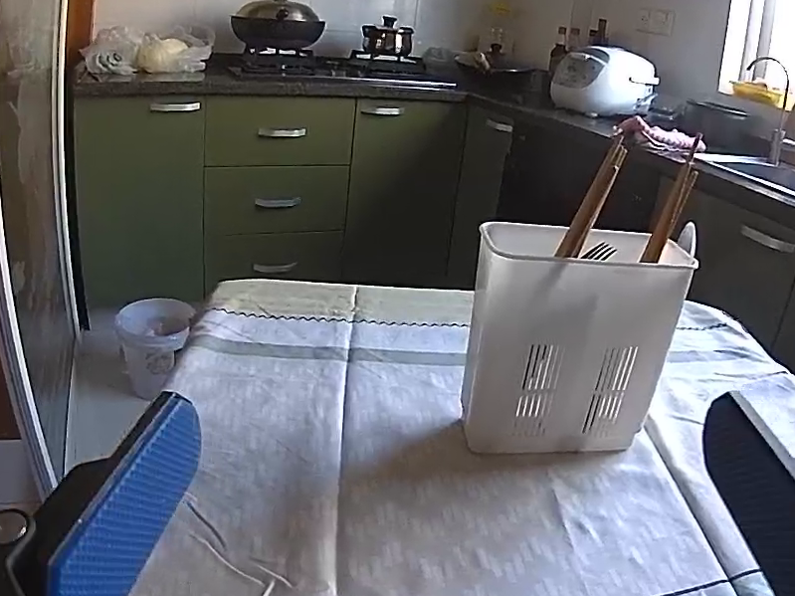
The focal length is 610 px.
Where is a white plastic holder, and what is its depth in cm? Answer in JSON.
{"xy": [577, 340], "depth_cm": 38.8}
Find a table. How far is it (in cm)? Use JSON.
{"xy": [416, 584], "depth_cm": 29.7}
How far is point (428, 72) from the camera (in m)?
2.186
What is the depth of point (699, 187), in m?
1.201
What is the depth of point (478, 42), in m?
2.493
